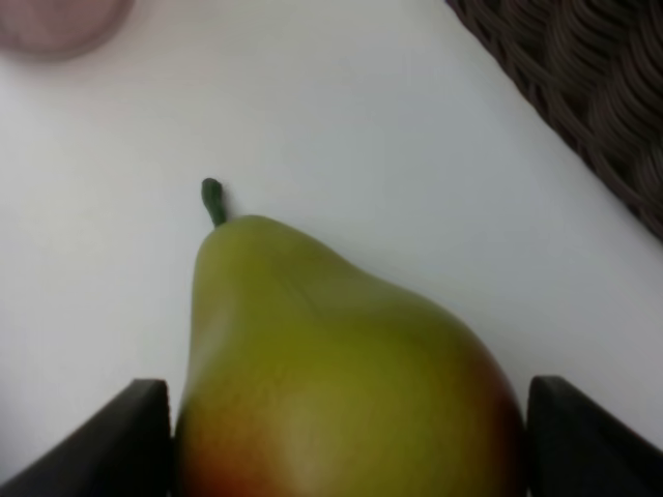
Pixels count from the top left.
How far from the camera would you say the surface at (105,286) is? Reply in plain English.
Answer:
It's 16.9 centimetres away.
Along the camera's optical axis, how much farther is the surface at (501,101) than the surface at (557,44)? Reply in plain English.
Answer:
Just about 3.3 centimetres.
Estimate the distance that separates the surface at (528,318) and the surface at (340,480). Reply in plain English.
Answer:
My estimate is 10.0 centimetres.
Please estimate how far the surface at (544,53) lies from the surface at (384,474). Reply in plain English.
Answer:
Just about 12.3 centimetres.
depth of the surface at (340,480)
Reply in plain English.
Answer:
About 8.3 centimetres from the camera.
